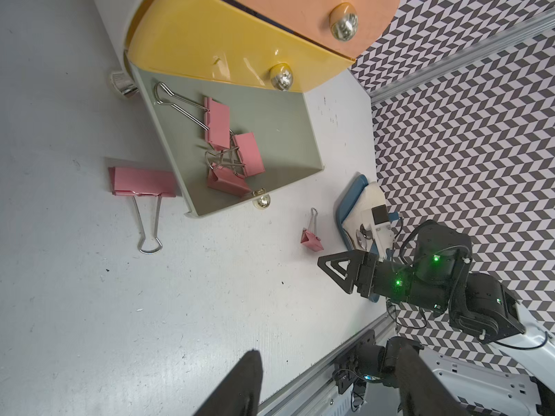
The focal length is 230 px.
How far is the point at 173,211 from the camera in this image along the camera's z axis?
0.293 m

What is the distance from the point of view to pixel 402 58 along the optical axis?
2.237 ft

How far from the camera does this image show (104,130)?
0.857 ft

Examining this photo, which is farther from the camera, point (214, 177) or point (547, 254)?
point (547, 254)

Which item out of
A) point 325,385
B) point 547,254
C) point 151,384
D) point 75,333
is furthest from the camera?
point 547,254

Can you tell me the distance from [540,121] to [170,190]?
0.879 metres

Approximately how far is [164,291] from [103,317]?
51 mm

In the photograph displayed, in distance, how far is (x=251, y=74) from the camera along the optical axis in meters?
0.229

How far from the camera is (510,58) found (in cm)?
58.2

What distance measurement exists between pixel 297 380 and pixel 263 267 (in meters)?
0.202

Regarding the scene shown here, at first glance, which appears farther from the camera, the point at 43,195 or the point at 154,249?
the point at 154,249

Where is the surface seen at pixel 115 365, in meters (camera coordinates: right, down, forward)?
(-0.147, 0.137, 0.236)

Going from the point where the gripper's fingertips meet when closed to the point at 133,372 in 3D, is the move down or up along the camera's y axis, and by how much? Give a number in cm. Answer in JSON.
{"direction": "down", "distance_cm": 9.3}

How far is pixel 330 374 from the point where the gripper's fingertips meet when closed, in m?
0.463

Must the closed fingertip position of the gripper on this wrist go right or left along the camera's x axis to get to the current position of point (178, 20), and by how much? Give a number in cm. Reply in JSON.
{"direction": "left", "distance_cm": 7.1}

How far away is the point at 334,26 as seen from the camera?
18.5 centimetres

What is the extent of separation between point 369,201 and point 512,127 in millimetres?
445

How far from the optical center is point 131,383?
0.791 feet

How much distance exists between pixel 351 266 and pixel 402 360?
28.8 cm

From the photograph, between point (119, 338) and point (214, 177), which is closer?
point (119, 338)

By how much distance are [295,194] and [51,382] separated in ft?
1.193

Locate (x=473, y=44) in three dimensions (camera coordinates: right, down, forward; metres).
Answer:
(0.570, -0.450, 0.617)

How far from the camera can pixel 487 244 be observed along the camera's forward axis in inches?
23.14

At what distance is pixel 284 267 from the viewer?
0.409 metres

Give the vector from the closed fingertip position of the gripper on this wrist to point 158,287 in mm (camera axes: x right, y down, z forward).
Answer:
(-140, 25, 179)

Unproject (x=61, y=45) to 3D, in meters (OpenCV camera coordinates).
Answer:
(-0.184, -0.132, 0.251)

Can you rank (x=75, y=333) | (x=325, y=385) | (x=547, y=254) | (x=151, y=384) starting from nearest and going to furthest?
(x=75, y=333) < (x=151, y=384) < (x=325, y=385) < (x=547, y=254)
